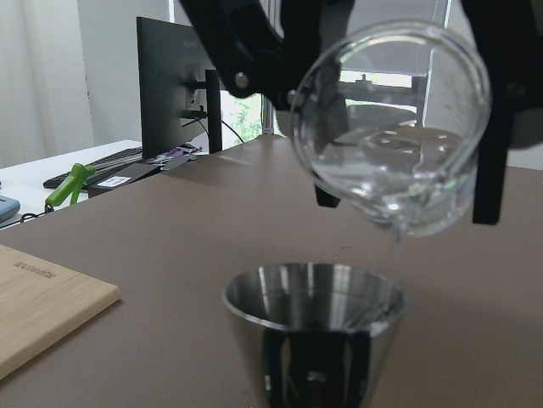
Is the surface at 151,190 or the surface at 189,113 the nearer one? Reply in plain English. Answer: Pretty sure it's the surface at 151,190.
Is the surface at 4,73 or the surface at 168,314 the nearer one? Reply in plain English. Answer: Pretty sure it's the surface at 168,314.
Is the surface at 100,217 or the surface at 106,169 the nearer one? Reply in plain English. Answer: Pretty sure it's the surface at 100,217.
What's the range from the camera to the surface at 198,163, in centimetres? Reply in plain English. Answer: It's roughly 105.6 cm from the lens.
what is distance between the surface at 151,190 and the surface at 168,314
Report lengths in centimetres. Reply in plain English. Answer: Just about 44.3 cm.
